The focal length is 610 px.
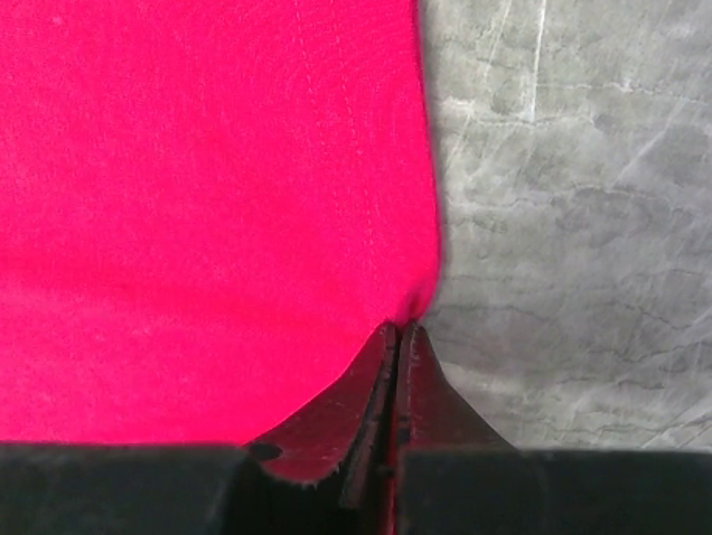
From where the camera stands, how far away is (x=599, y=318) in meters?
0.138

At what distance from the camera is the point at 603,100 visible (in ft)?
0.366

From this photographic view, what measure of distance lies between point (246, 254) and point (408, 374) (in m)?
0.054

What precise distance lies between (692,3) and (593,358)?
8.1 centimetres

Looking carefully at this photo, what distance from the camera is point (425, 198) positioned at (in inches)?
5.04

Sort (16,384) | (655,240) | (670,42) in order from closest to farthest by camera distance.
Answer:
(670,42)
(655,240)
(16,384)

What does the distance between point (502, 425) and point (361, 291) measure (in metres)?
0.056

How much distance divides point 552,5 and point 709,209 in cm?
5.3

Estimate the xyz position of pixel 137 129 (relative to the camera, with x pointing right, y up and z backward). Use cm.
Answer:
(-4.5, 2.8, -13.1)

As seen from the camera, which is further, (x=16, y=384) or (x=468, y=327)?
(x=16, y=384)

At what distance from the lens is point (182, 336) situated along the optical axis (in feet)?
0.528

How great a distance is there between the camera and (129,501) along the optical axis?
0.110 ft

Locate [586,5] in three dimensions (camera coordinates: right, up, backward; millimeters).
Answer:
(41, 46, -104)

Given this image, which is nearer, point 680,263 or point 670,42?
point 670,42

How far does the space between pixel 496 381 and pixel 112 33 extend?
0.115 metres

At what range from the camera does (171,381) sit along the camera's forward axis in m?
0.171

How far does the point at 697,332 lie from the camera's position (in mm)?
135

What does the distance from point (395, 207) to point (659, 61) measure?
0.058m

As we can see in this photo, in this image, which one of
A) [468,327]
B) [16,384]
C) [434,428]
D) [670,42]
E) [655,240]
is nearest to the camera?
[434,428]

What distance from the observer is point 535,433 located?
0.161m

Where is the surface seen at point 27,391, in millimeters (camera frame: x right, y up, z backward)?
(-93, -35, -184)

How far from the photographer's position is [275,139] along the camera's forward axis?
126 mm
